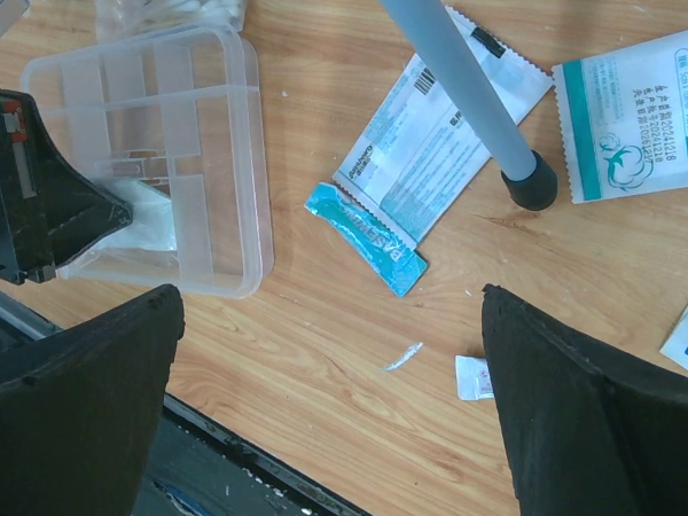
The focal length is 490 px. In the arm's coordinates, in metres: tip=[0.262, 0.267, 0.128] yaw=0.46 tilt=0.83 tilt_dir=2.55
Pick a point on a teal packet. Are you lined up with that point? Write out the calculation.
Teal packet: at (396, 263)
Where the gripper would land if lowered vertically: (443, 236)
Offset right in the image ≈ -0.025 m
Offset up in the image ≈ -0.016 m
Image right, in the arm's axes = (cos(yaw), sin(yaw)) = (cos(0.46), sin(0.46)) = (0.896, 0.444)
Image up, in the arm's axes = (-sin(yaw), cos(yaw)) = (-0.444, 0.896)
Move = offset right · image right + offset up · image up = -0.025 · (0.896, 0.444) + (-0.016) · (-0.444, 0.896) = (-0.015, -0.025) m
Goal = tip + move = (0.262, 0.267) + (-0.015, -0.025) = (0.247, 0.242) m
Length of the move = √((-0.015)² + (-0.025)²) = 0.029 m
Lined up (within 0.02 m)? 0.029 ≥ 0.02, so no
